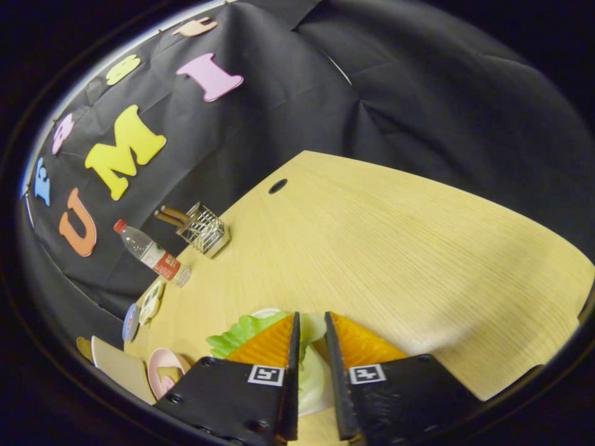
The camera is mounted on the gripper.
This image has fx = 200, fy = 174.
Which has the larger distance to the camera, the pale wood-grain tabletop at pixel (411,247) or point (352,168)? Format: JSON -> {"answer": "point (352,168)"}
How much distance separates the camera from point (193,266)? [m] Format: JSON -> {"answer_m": 0.460}
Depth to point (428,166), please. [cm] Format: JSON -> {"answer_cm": 59.3}
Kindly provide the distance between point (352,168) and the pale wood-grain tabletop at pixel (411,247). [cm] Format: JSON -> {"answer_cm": 23.9}
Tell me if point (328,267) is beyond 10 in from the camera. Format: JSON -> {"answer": false}
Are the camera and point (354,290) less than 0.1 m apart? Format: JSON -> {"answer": false}
